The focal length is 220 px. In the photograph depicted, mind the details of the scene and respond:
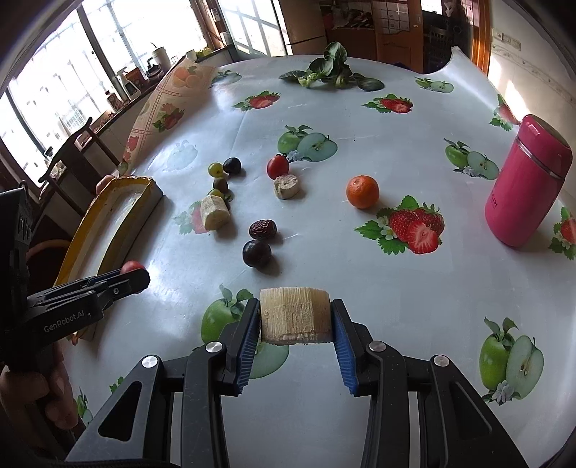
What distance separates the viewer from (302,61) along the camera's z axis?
0.402 m

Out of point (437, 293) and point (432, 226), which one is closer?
point (437, 293)

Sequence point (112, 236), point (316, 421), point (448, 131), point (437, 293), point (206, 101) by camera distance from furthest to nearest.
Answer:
point (206, 101)
point (112, 236)
point (448, 131)
point (437, 293)
point (316, 421)

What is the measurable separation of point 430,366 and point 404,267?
132 mm

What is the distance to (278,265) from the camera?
0.217m

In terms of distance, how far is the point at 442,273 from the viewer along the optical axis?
0.168 metres

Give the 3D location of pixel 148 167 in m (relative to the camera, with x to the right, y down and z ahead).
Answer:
(-0.332, -0.184, 0.406)

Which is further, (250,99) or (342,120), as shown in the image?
(250,99)

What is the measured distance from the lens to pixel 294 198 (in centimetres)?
26.3

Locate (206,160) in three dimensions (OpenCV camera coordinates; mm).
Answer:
(-155, -154, 350)

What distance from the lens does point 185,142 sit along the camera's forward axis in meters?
0.388

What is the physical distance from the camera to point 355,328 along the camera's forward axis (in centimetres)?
8.8

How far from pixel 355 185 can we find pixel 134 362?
1.063 ft

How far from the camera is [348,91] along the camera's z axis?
0.348 metres

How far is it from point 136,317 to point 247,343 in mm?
235

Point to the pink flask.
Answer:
(527, 187)

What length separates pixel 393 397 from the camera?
0.049 meters

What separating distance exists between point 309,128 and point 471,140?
10.81 inches
